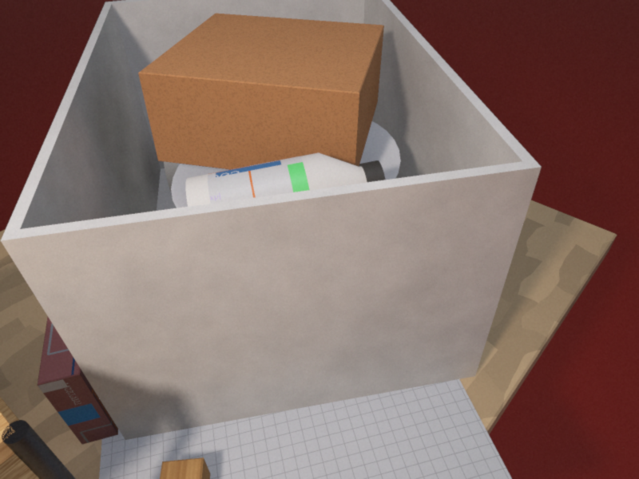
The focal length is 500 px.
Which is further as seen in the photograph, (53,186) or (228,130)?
(228,130)

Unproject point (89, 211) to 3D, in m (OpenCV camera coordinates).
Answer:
(-0.174, -0.021, 0.378)

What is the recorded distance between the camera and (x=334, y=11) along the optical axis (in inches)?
23.46

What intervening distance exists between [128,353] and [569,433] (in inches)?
38.71

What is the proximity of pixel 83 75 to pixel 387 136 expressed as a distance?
26.6 cm

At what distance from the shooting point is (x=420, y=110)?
0.46 m

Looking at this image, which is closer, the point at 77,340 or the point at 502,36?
the point at 77,340

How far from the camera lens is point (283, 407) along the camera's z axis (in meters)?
0.42

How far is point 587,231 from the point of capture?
57.6 centimetres

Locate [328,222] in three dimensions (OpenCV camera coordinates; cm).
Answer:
(0.5, -1.0, 29.2)

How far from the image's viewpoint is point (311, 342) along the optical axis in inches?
14.37

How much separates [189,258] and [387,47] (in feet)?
1.16

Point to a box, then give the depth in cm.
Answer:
[263, 91], 36.8 cm

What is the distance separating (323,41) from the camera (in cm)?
43.7

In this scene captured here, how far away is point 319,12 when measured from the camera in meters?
0.59

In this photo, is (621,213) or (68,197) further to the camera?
(621,213)

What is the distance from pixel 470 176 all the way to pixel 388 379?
203 millimetres

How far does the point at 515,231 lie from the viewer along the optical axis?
32.5 cm
